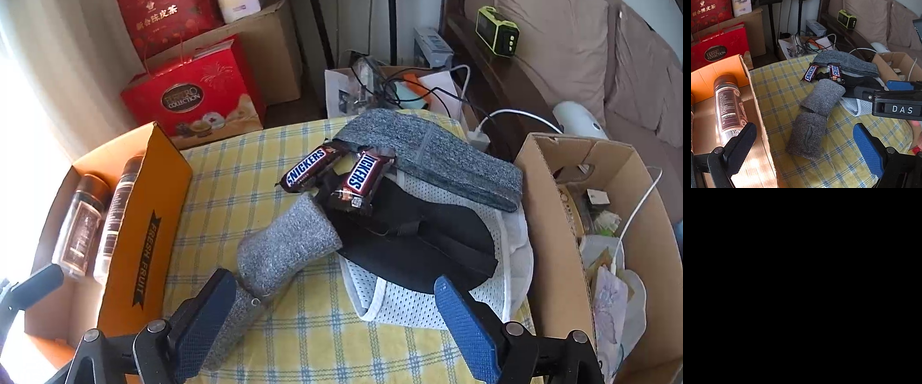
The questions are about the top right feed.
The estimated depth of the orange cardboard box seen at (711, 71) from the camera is 23 cm.
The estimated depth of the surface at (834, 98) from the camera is 25 cm.
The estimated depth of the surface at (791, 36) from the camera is 68 cm.
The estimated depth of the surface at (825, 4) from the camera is 84 cm.
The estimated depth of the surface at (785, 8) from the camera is 79 cm.
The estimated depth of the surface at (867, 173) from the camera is 19 cm.
